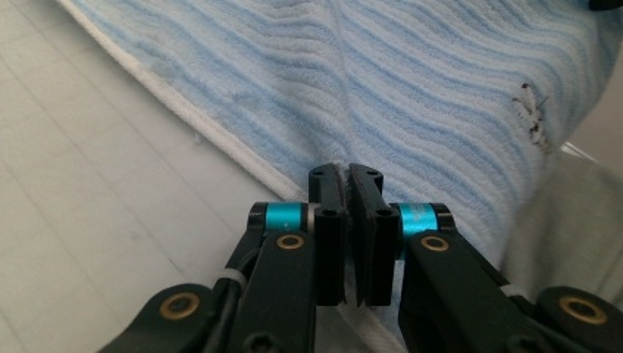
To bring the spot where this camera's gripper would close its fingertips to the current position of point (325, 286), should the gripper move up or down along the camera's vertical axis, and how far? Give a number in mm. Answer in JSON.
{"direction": "down", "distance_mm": 20}

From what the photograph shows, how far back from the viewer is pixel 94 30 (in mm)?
144

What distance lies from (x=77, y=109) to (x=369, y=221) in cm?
12.4

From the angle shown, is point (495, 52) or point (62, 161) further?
point (495, 52)

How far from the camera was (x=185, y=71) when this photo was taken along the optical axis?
13.5 cm

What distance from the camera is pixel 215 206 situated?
11.3 centimetres

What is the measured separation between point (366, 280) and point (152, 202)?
0.253ft

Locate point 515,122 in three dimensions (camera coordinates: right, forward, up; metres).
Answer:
(0.093, 0.145, 0.025)

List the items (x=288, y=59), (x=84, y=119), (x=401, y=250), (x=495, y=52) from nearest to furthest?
1. (x=401, y=250)
2. (x=84, y=119)
3. (x=288, y=59)
4. (x=495, y=52)

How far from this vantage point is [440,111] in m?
0.140

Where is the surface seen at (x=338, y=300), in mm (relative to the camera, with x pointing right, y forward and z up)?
(7, 80, -31)

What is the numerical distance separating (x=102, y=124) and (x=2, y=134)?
32 mm

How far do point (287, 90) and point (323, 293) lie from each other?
0.281 feet

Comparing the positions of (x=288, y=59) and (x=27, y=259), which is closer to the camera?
(x=27, y=259)

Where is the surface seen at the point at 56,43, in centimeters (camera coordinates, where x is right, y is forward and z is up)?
(-11.7, 14.4, 6.1)

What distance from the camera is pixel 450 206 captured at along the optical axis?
109 mm

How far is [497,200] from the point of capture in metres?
0.117

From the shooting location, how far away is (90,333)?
87 mm

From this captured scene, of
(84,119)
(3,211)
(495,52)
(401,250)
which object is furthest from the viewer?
(495,52)

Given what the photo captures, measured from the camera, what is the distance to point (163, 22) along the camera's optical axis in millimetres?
154

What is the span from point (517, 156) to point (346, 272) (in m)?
0.098

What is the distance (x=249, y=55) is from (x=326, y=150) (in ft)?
0.234

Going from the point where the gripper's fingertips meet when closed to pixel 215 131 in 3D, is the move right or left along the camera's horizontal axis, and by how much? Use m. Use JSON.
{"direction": "left", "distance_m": 0.044}

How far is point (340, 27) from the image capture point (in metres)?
0.175

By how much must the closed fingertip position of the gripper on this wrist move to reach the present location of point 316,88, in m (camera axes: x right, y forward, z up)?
(-0.008, 0.019, 0.044)

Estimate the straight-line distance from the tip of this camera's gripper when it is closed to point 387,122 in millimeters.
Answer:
42

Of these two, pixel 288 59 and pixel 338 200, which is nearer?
pixel 338 200
